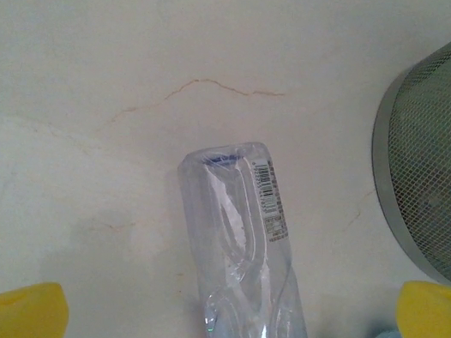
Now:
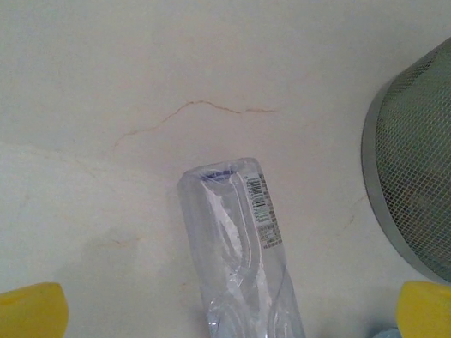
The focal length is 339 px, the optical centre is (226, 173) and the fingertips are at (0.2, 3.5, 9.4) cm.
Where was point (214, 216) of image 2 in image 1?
[217, 204]
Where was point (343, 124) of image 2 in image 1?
[355, 113]
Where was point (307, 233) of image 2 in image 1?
[312, 227]
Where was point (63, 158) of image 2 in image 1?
[54, 132]
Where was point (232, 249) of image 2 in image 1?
[234, 240]
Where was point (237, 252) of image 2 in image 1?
[240, 244]
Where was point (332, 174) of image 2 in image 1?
[340, 166]
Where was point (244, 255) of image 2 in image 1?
[248, 247]
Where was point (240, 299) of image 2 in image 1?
[240, 294]
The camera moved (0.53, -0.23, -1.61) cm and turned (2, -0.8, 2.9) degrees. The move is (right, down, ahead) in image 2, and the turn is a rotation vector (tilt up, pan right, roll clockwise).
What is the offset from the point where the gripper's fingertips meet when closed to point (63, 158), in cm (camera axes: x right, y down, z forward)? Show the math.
In image 1: (54, 132)
Lens distortion: small
Corrected for the turn = (54, 132) rotated by (-2, 0.8, -2.9) degrees = (59, 153)
Disparity in y = 153 - 158 = -5 px, too small to triangulate
Depth by eye ~ 21.4 cm
Right of the camera = (x - centre x) * depth / focal length = (63 - 226) * 21.4 / 339 = -10.3 cm
Down from the camera = (y - centre y) * depth / focal length = (158 - 173) * 21.4 / 339 = -0.9 cm
From the fingertips = (right, down, depth) - fingertips = (-10.3, -0.9, 21.4) - (0.2, 3.5, 9.4) = (-10.5, -4.4, 12.0) cm
Would closing now pinch that exact spot? no
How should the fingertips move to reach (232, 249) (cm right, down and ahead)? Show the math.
In image 1: (234, 240)
Lens distortion: small
Corrected for the turn = (234, 240) rotated by (-2, 0.8, -2.9) degrees = (243, 252)
Disparity in x = 243 - 232 = 11 px
Pixels from centre = 243 - 226 = 17 px
Depth = (focal length * move right - pixels from centre * move ahead) / disparity = (339 * 0.53 - 17 * (-1.61)) / 11 = (179.67 - (-27.37)) / 11 = 207.04 / 11 = 18.8 cm
Right of the camera = (x - centre x) * depth / focal length = (232 - 226) * 18.8 / 339 = 0.3 cm
Down from the camera = (y - centre y) * depth / focal length = (249 - 173) * 18.8 / 339 = 4.2 cm
From the fingertips = (right, down, depth) - fingertips = (0.3, 4.2, 18.8) - (0.2, 3.5, 9.4) = (0.1, 0.7, 9.4) cm
Would closing now pinch that exact spot? no
